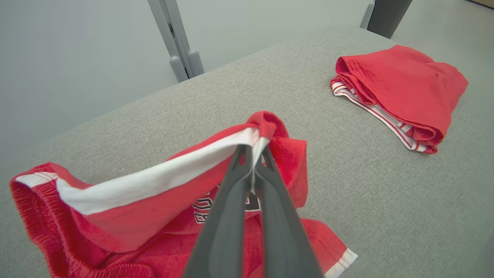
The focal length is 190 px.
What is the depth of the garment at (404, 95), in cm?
27.9
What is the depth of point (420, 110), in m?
0.272
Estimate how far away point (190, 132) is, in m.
0.285
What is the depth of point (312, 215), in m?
0.212
